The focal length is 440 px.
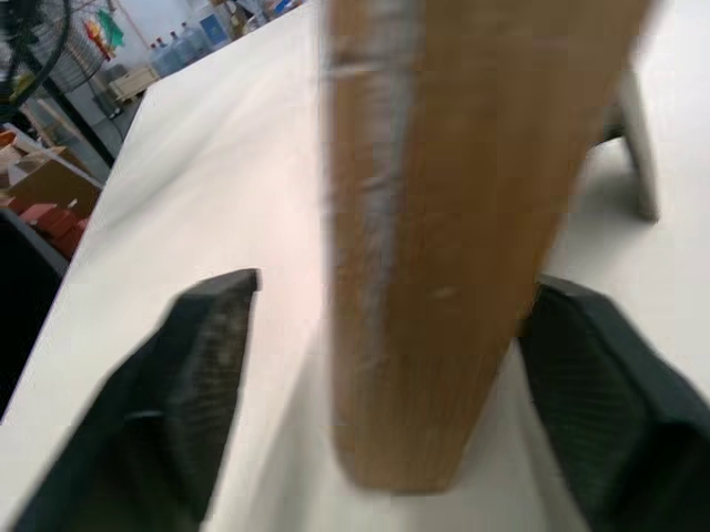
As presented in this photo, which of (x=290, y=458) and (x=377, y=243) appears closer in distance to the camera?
(x=377, y=243)

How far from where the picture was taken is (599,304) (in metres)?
0.073

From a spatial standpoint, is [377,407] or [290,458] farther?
[290,458]

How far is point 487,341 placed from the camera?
0.221 feet

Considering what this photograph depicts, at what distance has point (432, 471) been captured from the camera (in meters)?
0.089

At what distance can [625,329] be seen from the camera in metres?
0.068

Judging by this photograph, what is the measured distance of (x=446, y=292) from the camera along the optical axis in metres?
0.063

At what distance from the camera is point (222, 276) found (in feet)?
0.296

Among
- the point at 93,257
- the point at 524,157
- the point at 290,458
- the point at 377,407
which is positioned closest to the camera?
the point at 524,157

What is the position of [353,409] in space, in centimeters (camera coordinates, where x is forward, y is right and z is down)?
(8.5, 0.1, 2.8)

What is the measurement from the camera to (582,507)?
0.070 m

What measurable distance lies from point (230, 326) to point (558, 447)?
6.2 centimetres

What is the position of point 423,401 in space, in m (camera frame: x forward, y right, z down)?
(0.077, 0.013, 0.024)

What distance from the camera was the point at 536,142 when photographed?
0.054m

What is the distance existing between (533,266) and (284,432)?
83 mm

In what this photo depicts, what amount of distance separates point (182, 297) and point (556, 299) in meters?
0.066

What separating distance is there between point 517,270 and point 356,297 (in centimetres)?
2.4

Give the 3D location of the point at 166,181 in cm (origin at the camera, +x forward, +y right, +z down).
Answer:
(33.5, -14.0, -6.5)

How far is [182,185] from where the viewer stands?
1.025ft

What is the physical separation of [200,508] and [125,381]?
0.082 ft

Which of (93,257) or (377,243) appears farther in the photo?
(93,257)

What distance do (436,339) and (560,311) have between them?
2.5 centimetres

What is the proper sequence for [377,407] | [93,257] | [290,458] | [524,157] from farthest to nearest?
[93,257] > [290,458] > [377,407] > [524,157]
